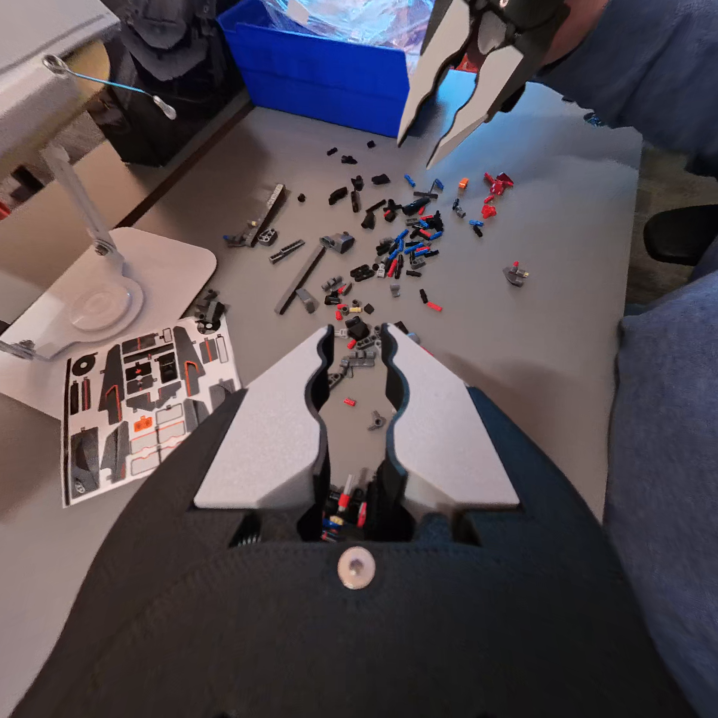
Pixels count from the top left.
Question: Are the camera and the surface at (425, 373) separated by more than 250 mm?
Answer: no

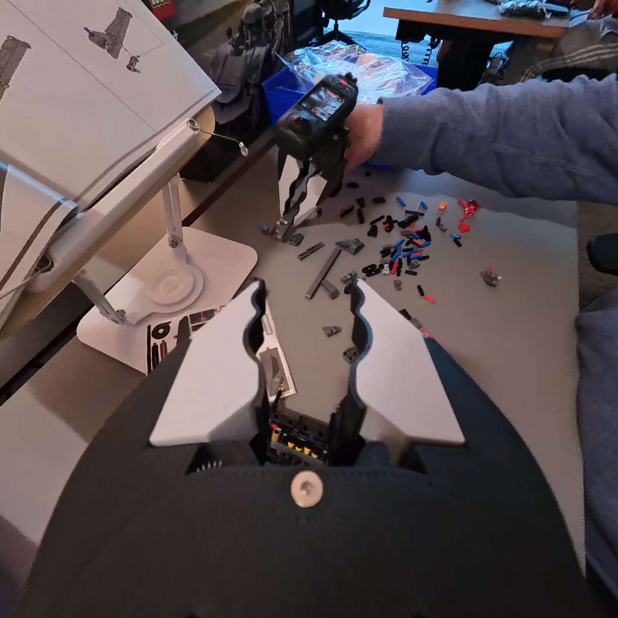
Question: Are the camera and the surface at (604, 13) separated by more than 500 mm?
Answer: yes

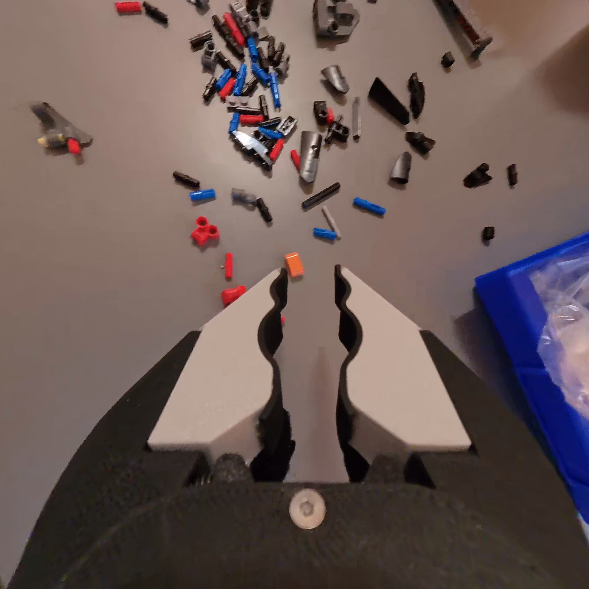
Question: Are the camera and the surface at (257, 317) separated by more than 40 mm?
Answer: yes

